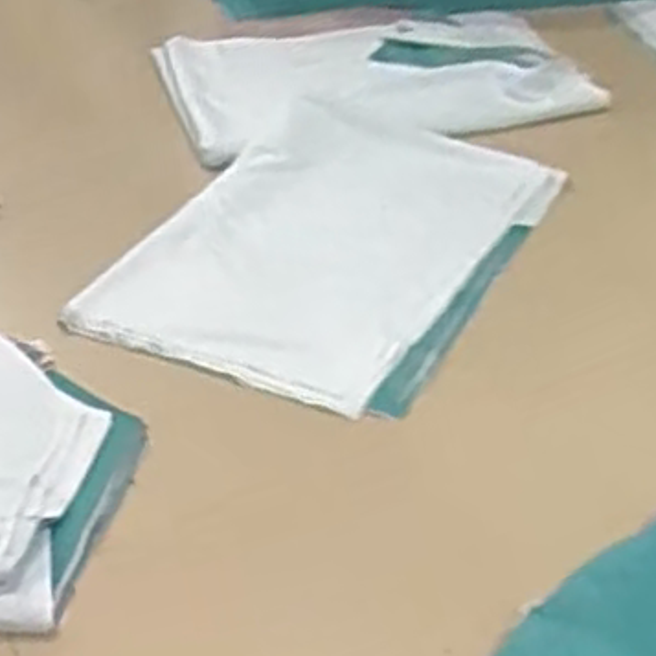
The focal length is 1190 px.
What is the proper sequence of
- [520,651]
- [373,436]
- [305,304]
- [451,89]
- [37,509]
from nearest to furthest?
[520,651], [37,509], [373,436], [305,304], [451,89]

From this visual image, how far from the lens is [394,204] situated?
104.7cm

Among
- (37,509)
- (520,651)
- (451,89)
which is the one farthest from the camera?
(451,89)

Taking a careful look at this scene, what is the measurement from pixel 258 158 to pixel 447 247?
0.714 ft

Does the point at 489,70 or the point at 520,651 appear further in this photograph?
the point at 489,70

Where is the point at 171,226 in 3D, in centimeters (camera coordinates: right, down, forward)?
(-13.1, -8.4, 100.1)

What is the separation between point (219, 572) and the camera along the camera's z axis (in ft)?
2.290

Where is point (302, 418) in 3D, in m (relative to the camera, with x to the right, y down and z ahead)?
(-0.018, 0.062, 0.815)

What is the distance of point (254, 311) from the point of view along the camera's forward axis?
92.8cm

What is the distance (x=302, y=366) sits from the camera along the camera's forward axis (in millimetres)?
863

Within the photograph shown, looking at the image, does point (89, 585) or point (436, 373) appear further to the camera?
point (436, 373)

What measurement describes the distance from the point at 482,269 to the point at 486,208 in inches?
3.07

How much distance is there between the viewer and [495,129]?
114.9cm

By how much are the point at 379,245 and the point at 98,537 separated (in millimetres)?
382

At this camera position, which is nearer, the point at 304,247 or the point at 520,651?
the point at 520,651

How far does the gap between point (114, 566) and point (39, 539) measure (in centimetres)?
4.8

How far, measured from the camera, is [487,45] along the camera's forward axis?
1.289 m

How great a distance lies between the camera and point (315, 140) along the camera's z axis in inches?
44.66

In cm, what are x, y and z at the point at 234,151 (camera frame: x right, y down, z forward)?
(-8.6, -16.0, 109.9)

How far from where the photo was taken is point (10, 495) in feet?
2.389

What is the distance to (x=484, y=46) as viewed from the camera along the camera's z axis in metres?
1.281

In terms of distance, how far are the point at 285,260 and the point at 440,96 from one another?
297 millimetres

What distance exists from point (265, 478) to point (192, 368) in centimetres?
14.2
